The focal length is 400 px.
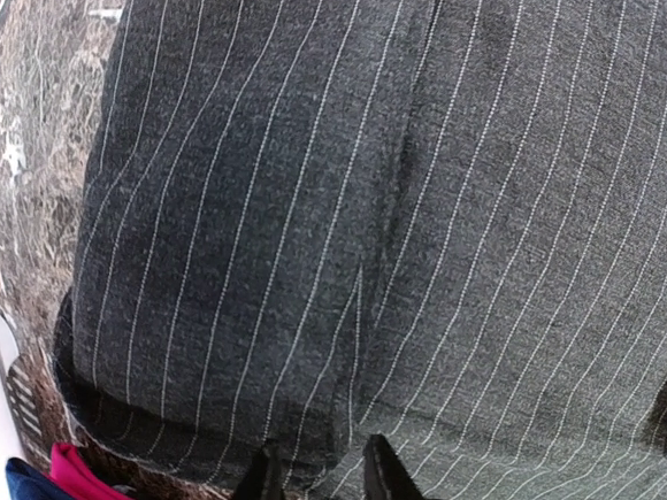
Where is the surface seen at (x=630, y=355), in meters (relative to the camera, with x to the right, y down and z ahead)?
(0.107, 0.038, 0.110)

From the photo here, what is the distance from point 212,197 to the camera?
10.0 centimetres

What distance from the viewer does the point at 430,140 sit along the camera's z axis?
0.347 ft

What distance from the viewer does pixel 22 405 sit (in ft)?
0.77

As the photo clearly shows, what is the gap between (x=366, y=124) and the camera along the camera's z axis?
10.2 cm

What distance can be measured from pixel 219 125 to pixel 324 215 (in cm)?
3.7

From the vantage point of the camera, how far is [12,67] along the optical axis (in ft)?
0.51

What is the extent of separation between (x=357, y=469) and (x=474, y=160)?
0.420 ft

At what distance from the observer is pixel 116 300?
0.333 feet

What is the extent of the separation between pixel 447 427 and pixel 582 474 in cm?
7.0

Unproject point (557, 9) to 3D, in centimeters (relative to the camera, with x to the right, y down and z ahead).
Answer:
(6.7, -7.0, 8.9)

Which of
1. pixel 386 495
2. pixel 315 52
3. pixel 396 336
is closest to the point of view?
pixel 386 495

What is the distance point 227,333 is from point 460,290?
0.07 meters

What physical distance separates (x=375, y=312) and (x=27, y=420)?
32.1 cm

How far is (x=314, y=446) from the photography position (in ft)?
0.39

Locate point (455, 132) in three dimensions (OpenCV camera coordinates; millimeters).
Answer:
(35, -33, 105)

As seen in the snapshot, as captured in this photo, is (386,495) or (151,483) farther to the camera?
(151,483)

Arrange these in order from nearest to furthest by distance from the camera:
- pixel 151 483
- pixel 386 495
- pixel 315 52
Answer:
pixel 386 495 < pixel 315 52 < pixel 151 483

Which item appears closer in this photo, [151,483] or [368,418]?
[368,418]

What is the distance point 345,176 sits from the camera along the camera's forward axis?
10.3 centimetres

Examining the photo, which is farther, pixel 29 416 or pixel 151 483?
pixel 29 416

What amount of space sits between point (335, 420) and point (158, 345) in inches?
2.38

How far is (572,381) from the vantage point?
118 millimetres
